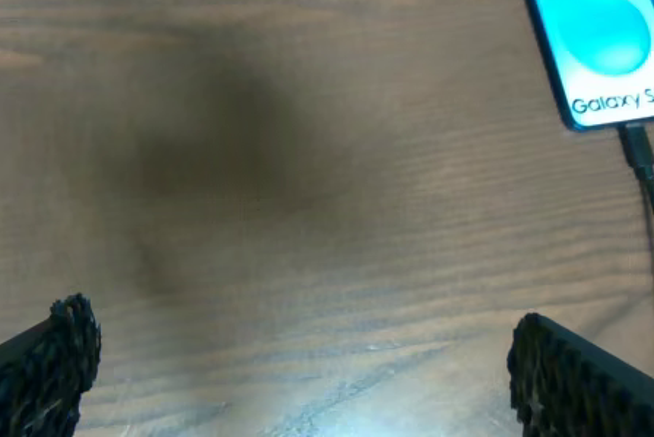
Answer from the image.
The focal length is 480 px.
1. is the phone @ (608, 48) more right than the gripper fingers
yes
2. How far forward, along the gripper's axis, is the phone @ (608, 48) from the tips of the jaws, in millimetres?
The phone @ (608, 48): 201 millimetres.
